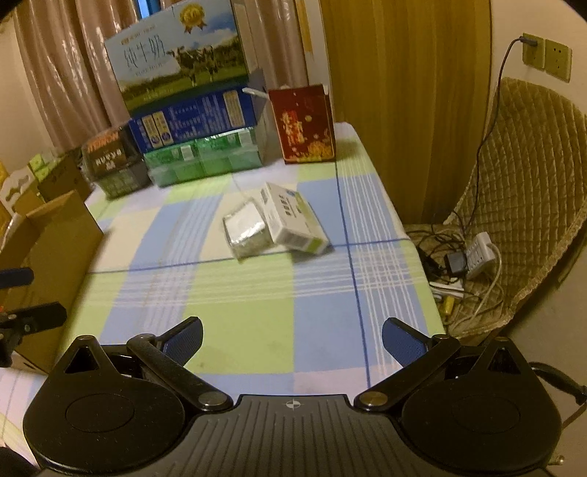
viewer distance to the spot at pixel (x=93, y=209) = 60.6 cm
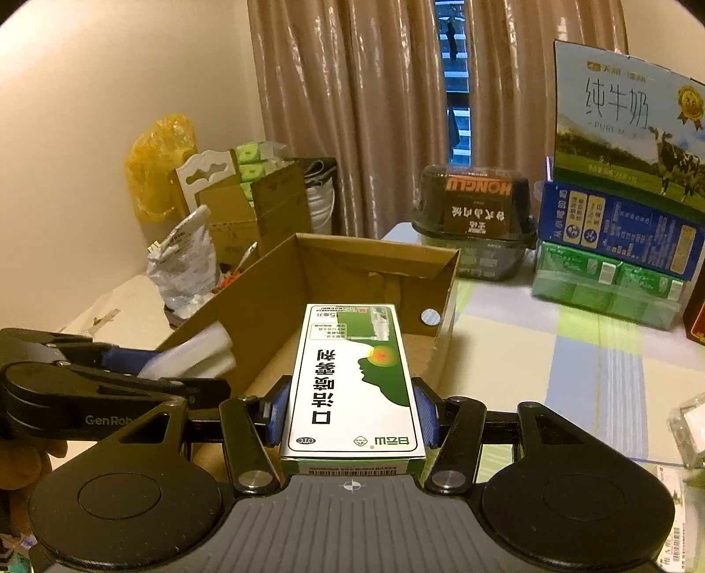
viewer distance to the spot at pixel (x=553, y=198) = 37.7 cm
